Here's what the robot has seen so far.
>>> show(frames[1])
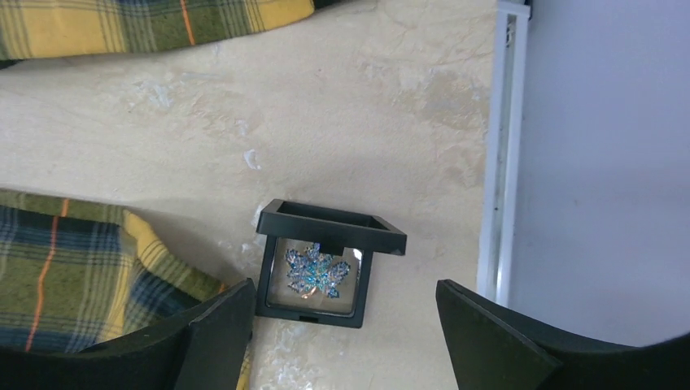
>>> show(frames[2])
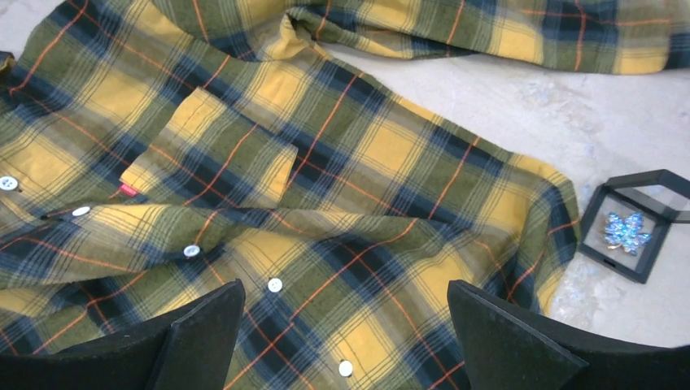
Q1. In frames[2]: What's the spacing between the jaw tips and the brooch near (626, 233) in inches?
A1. 12.3 inches

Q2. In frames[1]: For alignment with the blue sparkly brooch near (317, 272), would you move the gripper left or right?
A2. left

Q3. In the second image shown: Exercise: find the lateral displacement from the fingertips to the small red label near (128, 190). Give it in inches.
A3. 8.3 inches to the left

